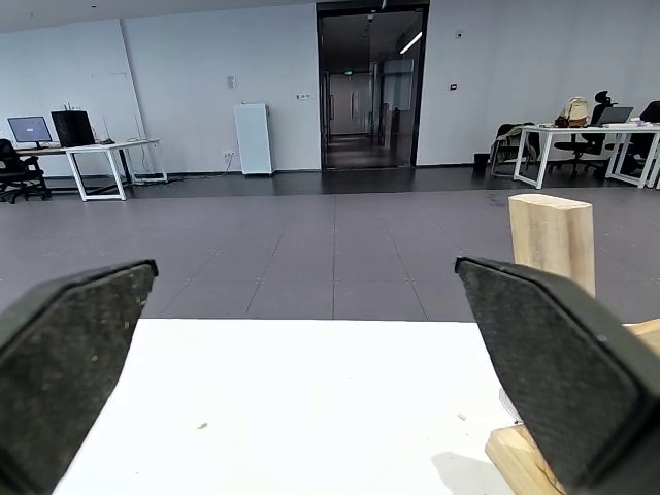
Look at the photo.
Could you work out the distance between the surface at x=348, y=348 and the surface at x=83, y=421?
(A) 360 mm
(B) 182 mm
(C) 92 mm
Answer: A
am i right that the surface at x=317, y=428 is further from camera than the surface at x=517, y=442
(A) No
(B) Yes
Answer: B
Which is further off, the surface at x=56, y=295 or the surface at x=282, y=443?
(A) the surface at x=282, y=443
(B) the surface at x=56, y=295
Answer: A
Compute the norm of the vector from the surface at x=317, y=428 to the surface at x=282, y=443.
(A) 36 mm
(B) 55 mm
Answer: A
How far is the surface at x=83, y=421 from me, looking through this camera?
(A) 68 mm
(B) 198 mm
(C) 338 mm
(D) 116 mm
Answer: A
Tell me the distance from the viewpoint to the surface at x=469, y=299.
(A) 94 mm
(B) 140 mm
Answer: A
